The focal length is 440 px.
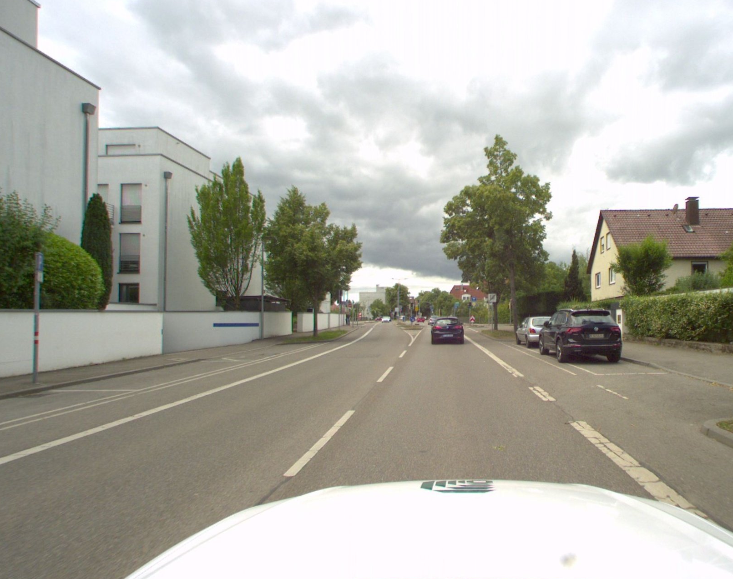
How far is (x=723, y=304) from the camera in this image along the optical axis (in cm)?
1116

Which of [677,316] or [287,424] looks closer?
[287,424]

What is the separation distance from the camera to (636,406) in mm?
6288

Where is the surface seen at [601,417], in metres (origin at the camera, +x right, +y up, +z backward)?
(3.43, -1.83, -5.81)

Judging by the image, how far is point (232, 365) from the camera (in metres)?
15.9

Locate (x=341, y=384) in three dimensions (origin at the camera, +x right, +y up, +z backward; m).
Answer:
(-0.48, -2.13, -10.19)

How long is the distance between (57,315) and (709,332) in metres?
19.3

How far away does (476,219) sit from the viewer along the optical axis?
948 inches

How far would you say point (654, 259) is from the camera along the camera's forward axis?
71.5 feet

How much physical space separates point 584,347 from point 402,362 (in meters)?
5.77

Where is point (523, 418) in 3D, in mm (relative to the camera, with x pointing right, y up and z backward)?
(2309, -1856, -6042)

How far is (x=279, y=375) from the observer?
491 inches

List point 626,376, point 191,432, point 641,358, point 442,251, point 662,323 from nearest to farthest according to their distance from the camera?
point 191,432
point 626,376
point 641,358
point 662,323
point 442,251

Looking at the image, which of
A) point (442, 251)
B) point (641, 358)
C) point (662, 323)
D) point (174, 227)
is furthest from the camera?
point (442, 251)

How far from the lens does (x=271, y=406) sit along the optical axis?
26.3ft

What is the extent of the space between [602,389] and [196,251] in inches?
973

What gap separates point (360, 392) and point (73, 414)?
15.5 ft

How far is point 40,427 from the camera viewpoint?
296 inches

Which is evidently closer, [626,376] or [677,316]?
[626,376]

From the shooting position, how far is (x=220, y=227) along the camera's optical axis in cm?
2655

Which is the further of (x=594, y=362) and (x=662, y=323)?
(x=662, y=323)

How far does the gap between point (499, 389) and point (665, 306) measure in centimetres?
978

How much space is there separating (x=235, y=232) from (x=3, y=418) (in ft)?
60.0
